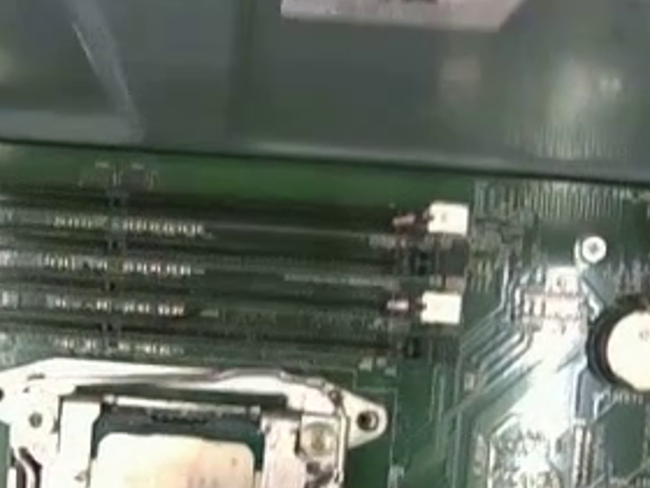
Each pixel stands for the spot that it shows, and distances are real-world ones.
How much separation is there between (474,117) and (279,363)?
0.078 m

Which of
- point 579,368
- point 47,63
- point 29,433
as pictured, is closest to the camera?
point 47,63

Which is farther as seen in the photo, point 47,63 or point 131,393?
point 131,393

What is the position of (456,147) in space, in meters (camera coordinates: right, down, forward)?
(0.030, -0.022, 0.223)

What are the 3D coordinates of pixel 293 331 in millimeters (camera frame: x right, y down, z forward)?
(-8, 22, 232)

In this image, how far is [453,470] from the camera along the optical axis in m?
0.236

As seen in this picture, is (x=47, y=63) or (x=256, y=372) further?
(x=256, y=372)

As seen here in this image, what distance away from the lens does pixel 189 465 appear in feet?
0.722

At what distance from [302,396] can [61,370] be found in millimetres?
61

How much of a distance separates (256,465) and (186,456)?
1.8 centimetres

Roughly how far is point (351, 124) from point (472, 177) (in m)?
0.049

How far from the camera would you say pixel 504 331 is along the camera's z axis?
0.240 meters

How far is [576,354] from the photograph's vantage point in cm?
24.2

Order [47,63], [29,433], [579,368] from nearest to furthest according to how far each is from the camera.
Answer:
[47,63] → [29,433] → [579,368]

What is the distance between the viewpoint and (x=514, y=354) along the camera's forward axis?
0.787 ft

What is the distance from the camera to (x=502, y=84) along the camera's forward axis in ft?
0.550

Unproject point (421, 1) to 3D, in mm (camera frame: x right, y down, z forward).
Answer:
(12, -31, 127)

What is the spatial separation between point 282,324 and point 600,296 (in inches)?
3.20

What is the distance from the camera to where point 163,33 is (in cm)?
14.4

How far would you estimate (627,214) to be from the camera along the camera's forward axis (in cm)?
24.6

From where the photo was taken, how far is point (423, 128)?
0.205 m

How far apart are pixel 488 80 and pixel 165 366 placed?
0.109 m
